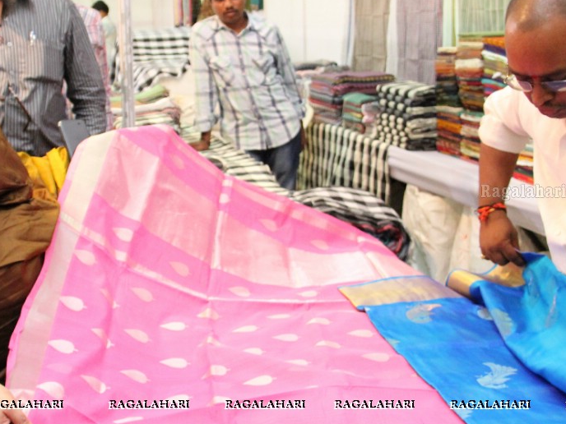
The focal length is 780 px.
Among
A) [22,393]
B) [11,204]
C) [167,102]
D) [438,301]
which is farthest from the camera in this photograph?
[167,102]

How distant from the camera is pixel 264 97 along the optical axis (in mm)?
4137

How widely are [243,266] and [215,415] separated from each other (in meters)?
0.73

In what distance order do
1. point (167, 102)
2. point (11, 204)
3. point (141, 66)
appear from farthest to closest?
point (141, 66) > point (167, 102) > point (11, 204)

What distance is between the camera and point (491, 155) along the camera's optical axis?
2255 mm

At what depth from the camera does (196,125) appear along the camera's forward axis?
425cm

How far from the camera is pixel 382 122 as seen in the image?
4.28m

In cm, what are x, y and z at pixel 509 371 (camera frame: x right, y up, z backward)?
(47, -33, -173)

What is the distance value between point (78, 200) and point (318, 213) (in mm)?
832

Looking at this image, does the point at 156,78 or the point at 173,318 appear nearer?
the point at 173,318

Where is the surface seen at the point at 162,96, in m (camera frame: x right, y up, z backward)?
(-0.85, 0.82, -5.47)

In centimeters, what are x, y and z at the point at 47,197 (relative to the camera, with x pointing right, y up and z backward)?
(-58, 3, -188)

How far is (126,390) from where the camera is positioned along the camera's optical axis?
5.08 ft

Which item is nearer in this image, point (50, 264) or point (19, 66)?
point (50, 264)

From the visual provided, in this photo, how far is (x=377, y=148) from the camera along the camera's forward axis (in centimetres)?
424

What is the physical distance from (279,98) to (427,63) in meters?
0.91

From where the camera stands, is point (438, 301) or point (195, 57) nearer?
point (438, 301)

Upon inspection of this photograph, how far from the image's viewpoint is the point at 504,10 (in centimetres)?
373

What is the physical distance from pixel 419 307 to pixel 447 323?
91 millimetres

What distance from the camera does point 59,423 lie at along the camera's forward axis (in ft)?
4.49

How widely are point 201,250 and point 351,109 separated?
262 centimetres

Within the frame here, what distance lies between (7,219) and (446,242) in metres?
2.43

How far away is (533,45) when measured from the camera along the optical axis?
162 cm
